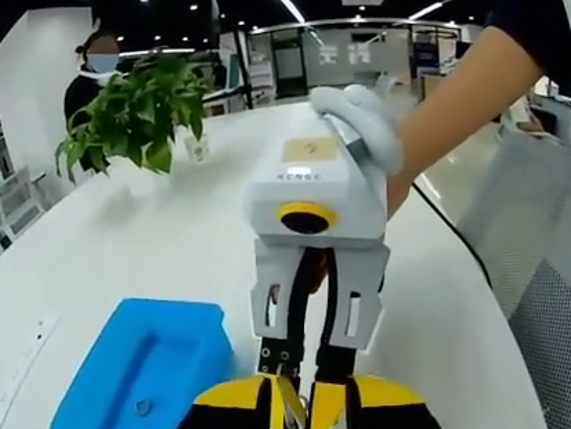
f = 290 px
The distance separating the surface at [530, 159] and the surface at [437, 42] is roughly 6.112 meters.
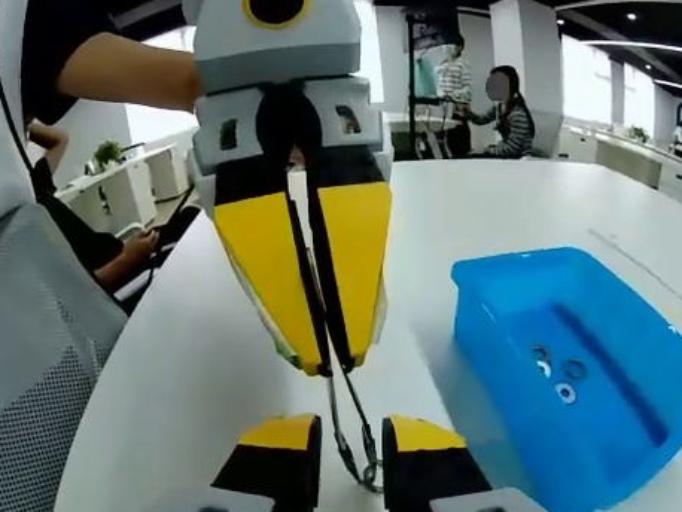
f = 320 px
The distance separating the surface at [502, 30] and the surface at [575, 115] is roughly 1.918 meters.
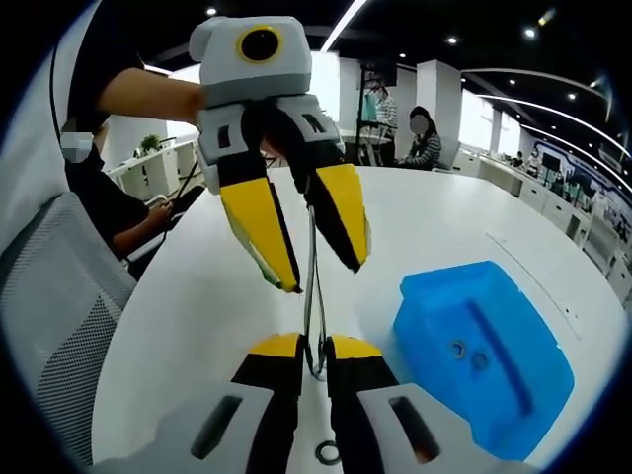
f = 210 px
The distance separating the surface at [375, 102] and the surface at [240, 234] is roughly 1.925 meters.
